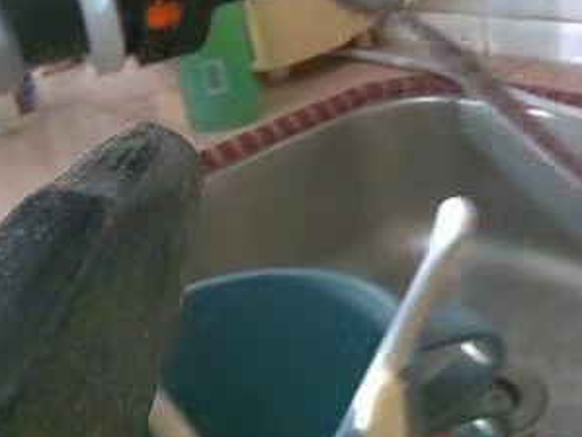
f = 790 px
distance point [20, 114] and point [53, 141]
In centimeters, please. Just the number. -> 7
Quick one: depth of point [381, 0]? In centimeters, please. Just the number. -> 32
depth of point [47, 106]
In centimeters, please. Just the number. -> 79
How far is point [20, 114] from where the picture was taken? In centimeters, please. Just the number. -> 73
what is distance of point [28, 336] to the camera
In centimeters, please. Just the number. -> 6
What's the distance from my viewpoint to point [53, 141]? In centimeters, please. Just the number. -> 69
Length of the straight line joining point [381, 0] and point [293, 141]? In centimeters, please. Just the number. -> 31
